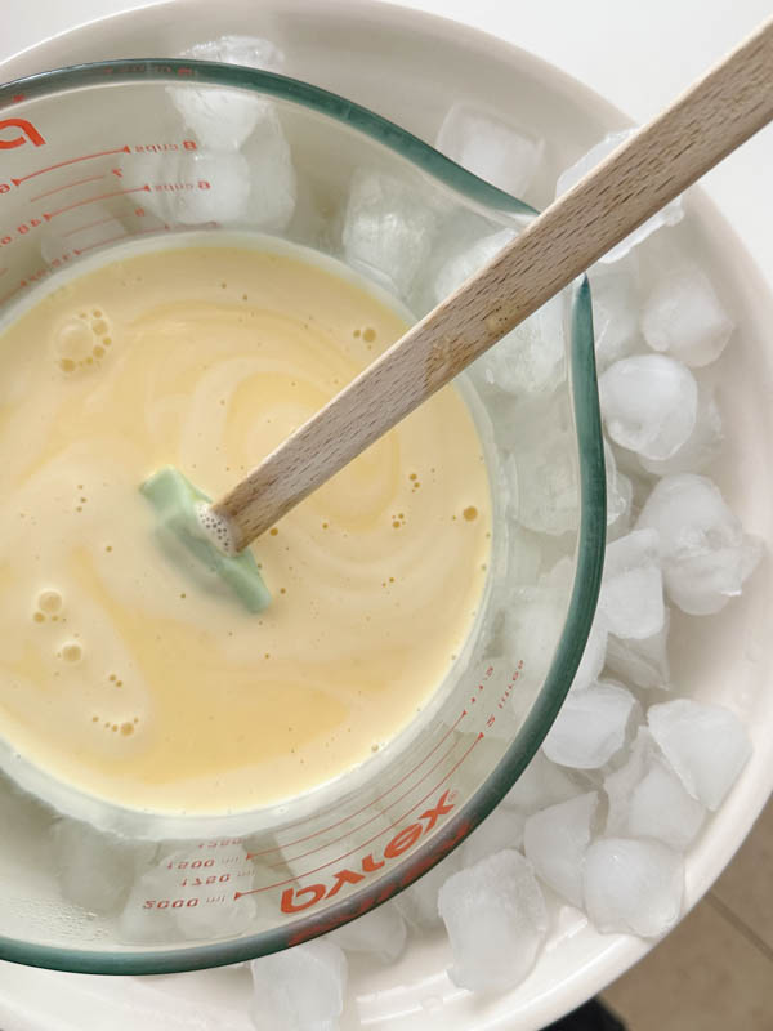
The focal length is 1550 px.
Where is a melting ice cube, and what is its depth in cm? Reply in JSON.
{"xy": [494, 922], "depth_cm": 38.6}
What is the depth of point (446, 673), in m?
0.411
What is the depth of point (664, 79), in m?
0.424
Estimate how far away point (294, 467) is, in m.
0.350
